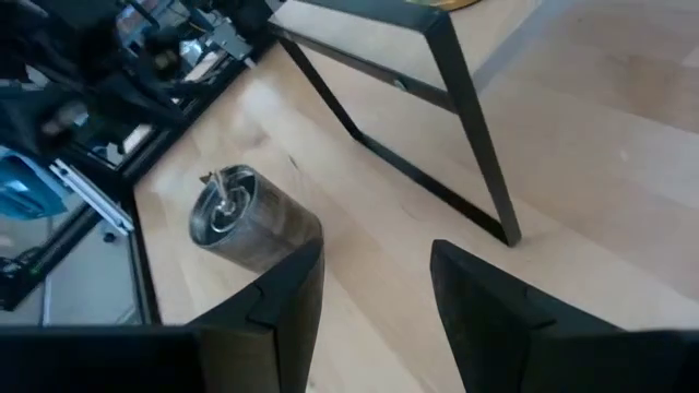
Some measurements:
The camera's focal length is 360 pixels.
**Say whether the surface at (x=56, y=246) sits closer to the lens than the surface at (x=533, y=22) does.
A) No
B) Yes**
A) No

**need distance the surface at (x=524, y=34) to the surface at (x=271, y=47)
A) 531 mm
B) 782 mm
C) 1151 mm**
A) 531 mm

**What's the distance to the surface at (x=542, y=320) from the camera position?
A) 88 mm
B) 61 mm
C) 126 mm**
B) 61 mm

